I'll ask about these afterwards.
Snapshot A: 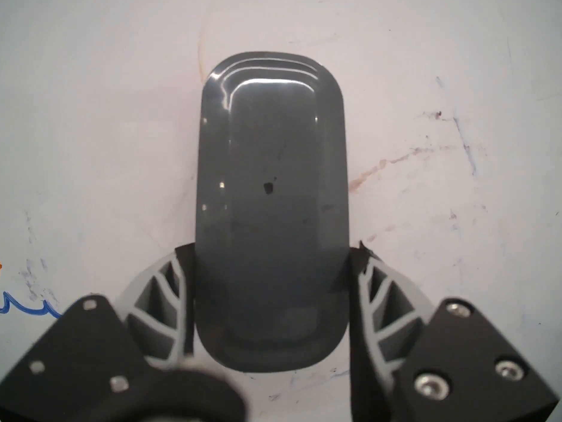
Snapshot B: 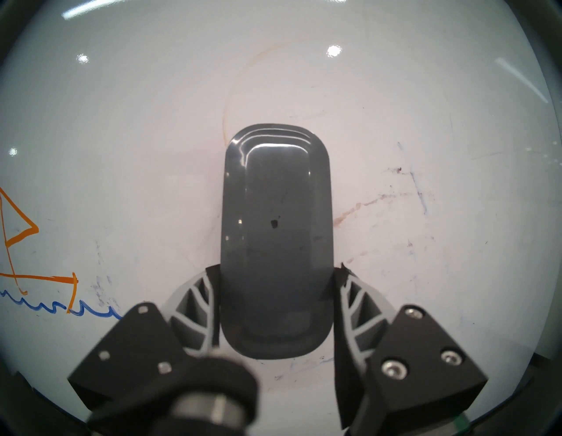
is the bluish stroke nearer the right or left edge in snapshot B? left
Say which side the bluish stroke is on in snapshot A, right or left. left
